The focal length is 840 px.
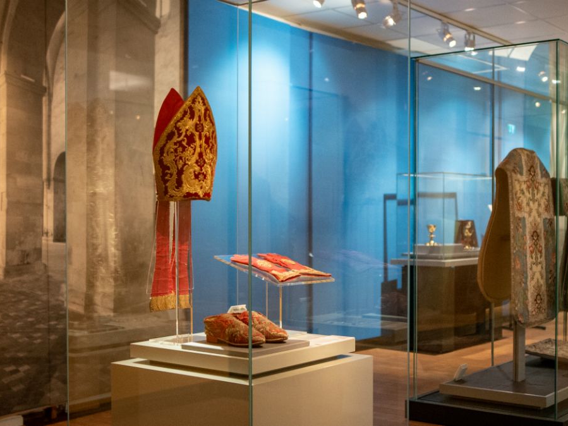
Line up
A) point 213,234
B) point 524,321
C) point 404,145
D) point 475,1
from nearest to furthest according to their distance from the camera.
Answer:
point 213,234 → point 404,145 → point 524,321 → point 475,1

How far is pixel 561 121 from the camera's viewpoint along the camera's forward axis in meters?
4.15

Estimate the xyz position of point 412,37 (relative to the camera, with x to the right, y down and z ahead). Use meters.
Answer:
(1.15, -1.57, 7.46)

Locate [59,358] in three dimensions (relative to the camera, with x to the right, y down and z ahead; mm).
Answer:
(-1267, 825, 4913)

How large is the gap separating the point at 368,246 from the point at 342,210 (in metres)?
0.21

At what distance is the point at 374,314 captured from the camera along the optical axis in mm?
3072

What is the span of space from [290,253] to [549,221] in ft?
6.69

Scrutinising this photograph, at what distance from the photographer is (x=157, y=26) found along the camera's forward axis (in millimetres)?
2755

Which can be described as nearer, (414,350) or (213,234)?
(213,234)

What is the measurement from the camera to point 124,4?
2801mm

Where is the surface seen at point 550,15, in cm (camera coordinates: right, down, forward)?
(211, -156, 648)

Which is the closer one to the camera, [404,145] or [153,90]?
[153,90]

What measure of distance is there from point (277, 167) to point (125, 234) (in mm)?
564

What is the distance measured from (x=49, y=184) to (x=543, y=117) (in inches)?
109

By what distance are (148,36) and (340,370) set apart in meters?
1.30

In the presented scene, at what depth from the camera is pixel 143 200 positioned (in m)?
2.81

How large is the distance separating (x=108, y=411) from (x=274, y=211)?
90cm

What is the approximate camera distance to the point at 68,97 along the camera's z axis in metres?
2.97

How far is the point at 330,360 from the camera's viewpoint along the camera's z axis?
9.53ft

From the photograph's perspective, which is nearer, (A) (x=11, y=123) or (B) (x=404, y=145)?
(B) (x=404, y=145)

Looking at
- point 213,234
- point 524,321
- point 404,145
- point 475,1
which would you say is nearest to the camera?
point 213,234

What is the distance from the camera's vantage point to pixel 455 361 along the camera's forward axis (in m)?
4.51

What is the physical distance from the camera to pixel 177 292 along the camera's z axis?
275 cm
